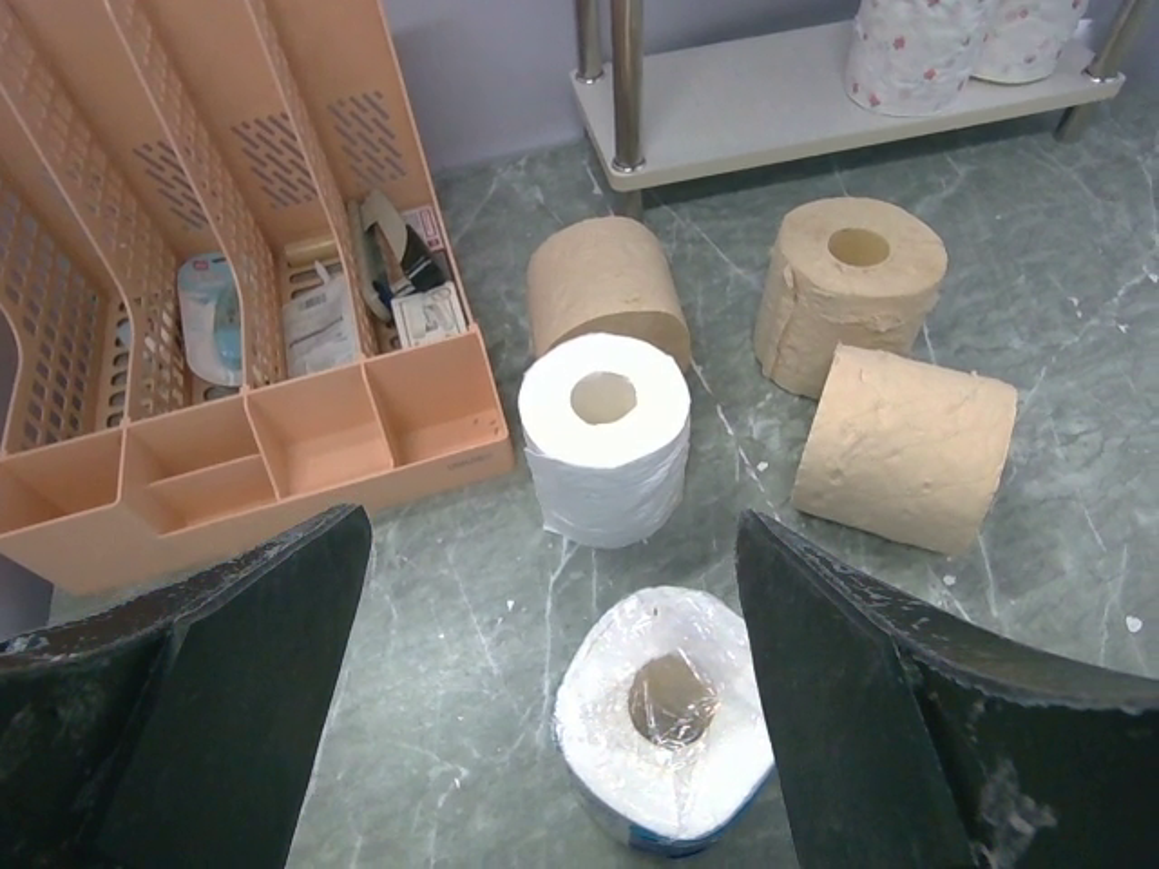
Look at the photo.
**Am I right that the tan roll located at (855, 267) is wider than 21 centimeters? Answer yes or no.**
no

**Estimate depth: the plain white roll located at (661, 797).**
29.8 centimeters

